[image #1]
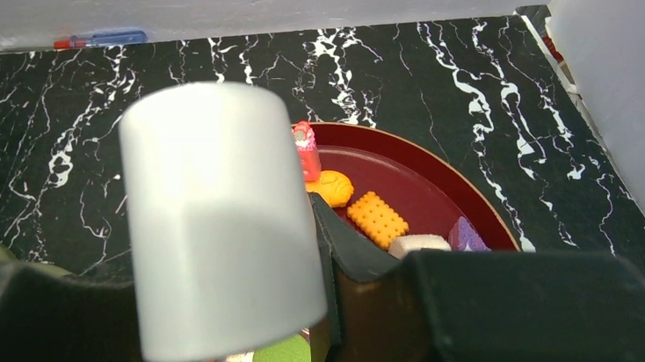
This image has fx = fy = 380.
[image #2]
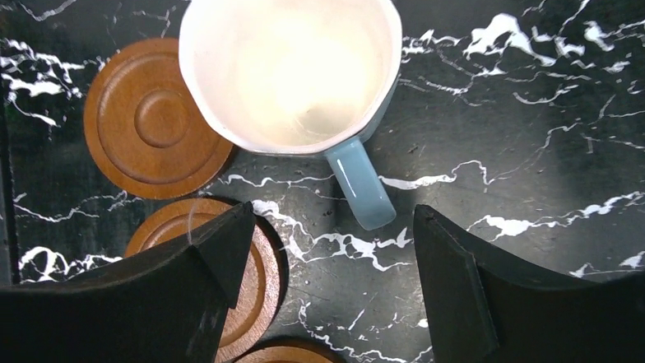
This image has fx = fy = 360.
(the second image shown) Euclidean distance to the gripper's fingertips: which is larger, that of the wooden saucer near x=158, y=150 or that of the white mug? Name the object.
wooden saucer

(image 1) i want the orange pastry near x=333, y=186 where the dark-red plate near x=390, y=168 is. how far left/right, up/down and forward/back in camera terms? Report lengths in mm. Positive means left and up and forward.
[-58, +15, +29]

